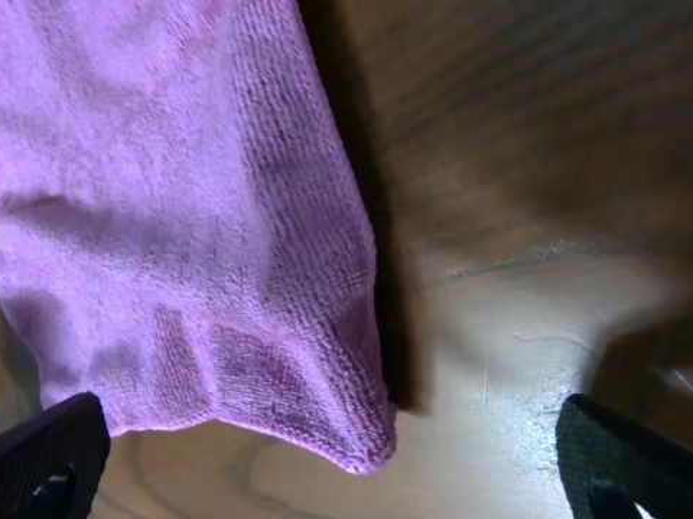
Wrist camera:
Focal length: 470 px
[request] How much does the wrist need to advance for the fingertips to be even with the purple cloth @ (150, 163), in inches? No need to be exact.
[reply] 4 inches.
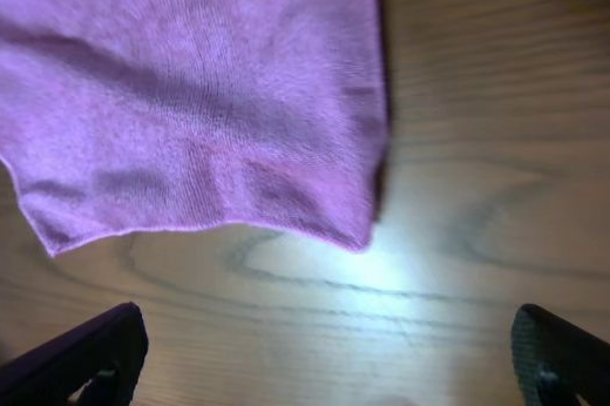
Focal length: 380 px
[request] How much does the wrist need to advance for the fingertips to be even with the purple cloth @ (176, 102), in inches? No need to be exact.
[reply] 5 inches.
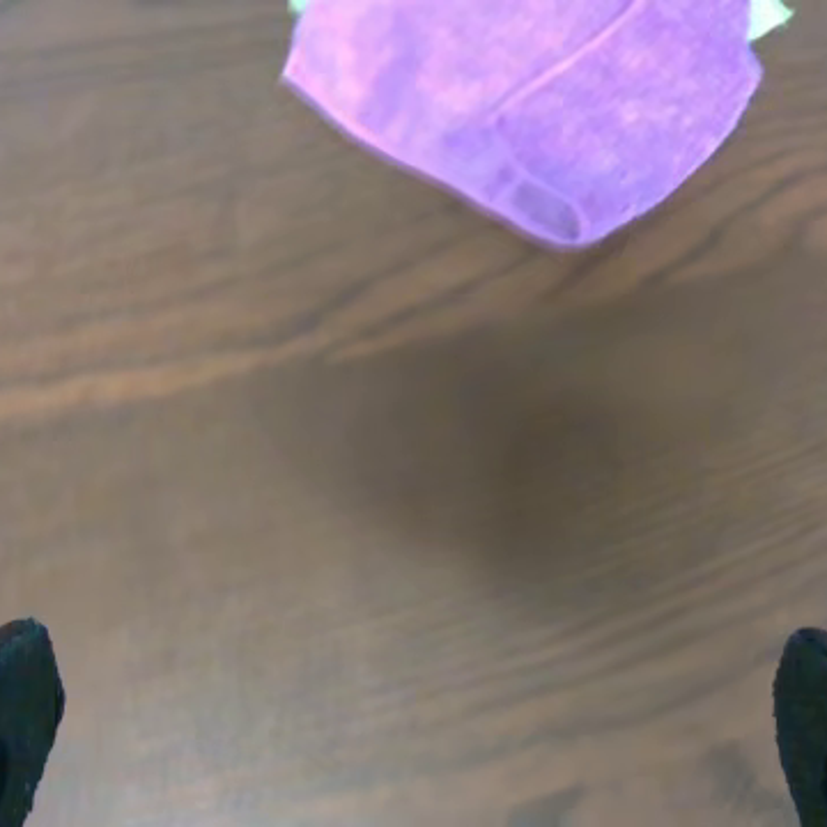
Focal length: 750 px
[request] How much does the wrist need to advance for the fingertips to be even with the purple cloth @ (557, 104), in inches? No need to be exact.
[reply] 13 inches.
